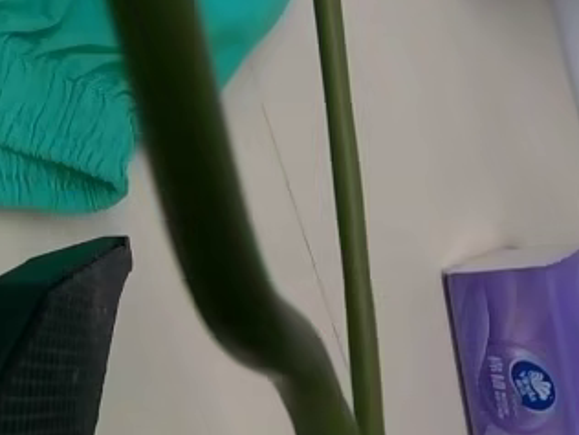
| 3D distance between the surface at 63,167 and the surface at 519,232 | 35.3 cm. |
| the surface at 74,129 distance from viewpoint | 18.4 cm. |
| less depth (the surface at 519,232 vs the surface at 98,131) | The surface at 98,131. |
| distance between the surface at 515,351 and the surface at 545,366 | 1.5 cm. |
